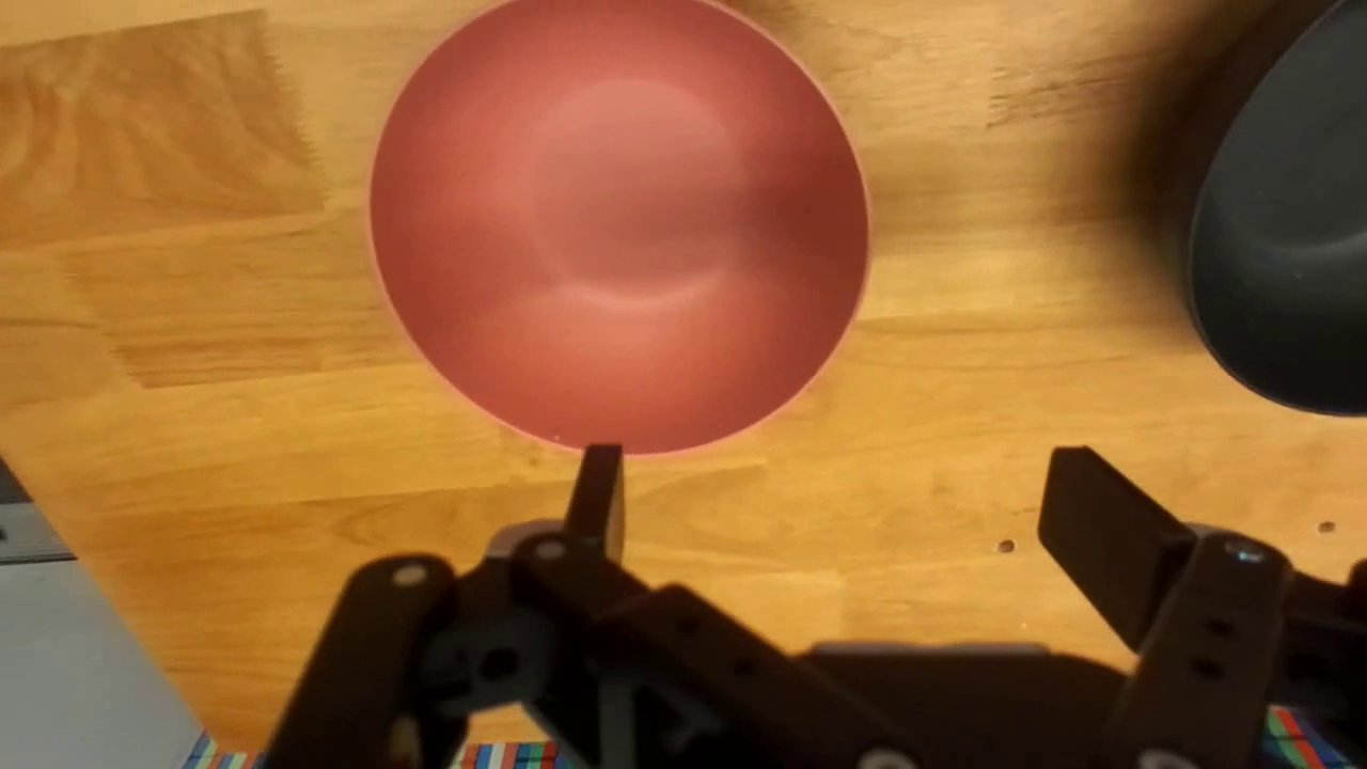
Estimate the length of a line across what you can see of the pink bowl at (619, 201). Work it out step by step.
Physical size ~ 17.1 cm
Edges: (371, 226), (867, 226)
Apparent size = 867 - 371 = 496 px
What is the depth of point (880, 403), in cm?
37.4
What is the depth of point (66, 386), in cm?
38.7
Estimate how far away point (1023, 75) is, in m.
0.29
